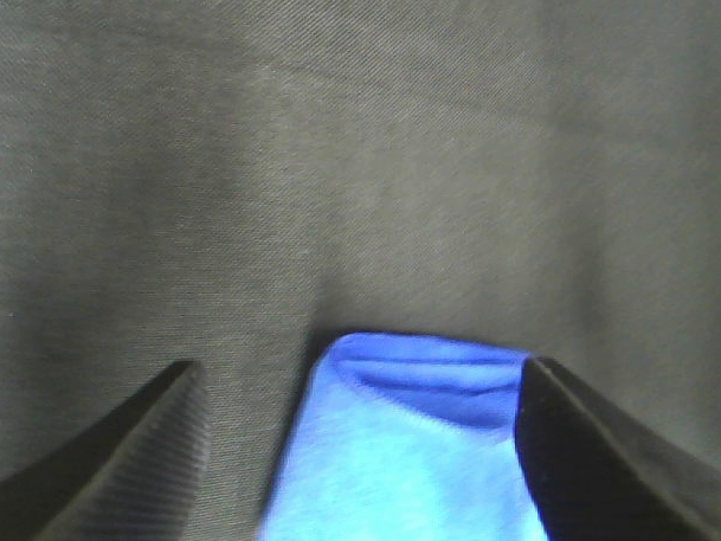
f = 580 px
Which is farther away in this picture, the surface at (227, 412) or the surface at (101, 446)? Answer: the surface at (227, 412)
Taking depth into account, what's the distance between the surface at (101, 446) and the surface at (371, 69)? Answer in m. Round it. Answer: 0.26 meters
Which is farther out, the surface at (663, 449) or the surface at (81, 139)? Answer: the surface at (81, 139)
